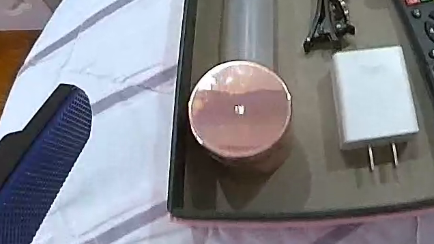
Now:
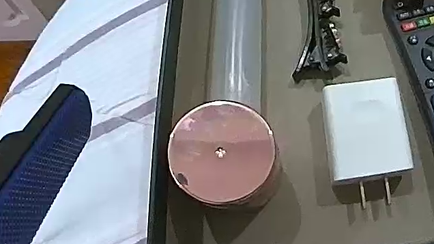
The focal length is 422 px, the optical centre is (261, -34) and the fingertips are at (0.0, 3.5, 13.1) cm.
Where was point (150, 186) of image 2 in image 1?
[171, 143]
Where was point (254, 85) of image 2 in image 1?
[267, 52]
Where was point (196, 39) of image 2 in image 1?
[211, 10]
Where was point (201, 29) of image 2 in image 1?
[215, 0]
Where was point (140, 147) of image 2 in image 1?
[156, 113]
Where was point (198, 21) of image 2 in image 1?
out of view
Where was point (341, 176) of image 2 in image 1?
[350, 138]
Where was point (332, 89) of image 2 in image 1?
[341, 56]
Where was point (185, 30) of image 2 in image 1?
out of view
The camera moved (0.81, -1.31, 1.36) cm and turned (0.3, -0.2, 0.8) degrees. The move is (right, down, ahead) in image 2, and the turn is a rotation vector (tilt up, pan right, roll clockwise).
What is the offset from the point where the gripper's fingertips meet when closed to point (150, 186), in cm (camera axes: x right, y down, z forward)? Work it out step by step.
Match in image 1: (171, 143)
Lens distortion: too large to triangulate
Estimated depth ≈ 14.4 cm
Right of the camera ≈ -4.3 cm
Down from the camera ≈ 8.6 cm
From the fingertips = (right, down, depth) − fingertips = (-4.3, 8.6, 14.4) − (0.0, 3.5, 13.1) = (-4.3, 5.1, 1.3) cm
If I closed now, would that point be between the fingertips? no
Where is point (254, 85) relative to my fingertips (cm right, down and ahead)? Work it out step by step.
Match in image 1: (267, 52)
Lens distortion: small
With the camera's turn undone = (267, 52) rotated by (-0.3, 0.2, -0.8) degrees = (270, 54)
Disparity in y = 54 − 85 = -31 px
Pixels from centre = 54 − (-34) = 88 px
Depth = (focal length × move down − pixels from centre × move ahead) / disparity = (422 × (-1.31) − 88 × 1.36) / (-31) = (-552.82 − 119.68) / (-31) = -672.5 / (-31) = 21.7 cm
Right of the camera ≈ -0.4 cm
Down from the camera ≈ 6.3 cm
From the fingertips = (right, down, depth) − fingertips = (-0.4, 6.3, 21.7) − (0.0, 3.5, 13.1) = (-0.4, 2.8, 8.6) cm
If I closed now, would that point be between the fingertips? no
